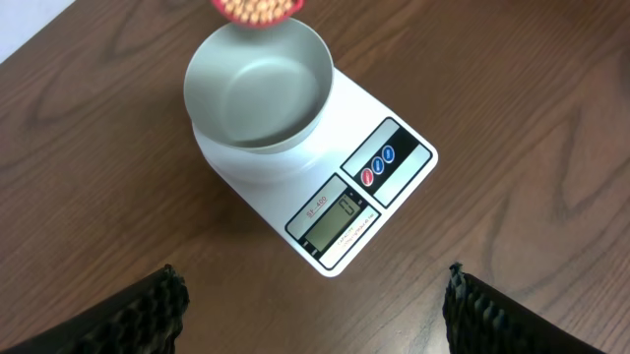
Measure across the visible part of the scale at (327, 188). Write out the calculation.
Real span: about 15.2 cm
Edges: (256, 211), (364, 90)
Span in pixels = sqrt((364 - 256)^2 + (211 - 90)^2) = 162 px
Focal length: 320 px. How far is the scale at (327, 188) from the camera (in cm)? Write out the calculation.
Distance from the camera = focal length * real span / span in pixels = 320 * 15.2 / 162 = 30.0 cm
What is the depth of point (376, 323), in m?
0.27
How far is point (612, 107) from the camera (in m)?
0.30
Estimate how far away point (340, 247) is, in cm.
27.6
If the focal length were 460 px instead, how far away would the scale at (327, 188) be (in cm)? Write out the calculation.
Distance from the camera = focal length * real span / span in pixels = 460 * 15.2 / 162 = 43.2 cm
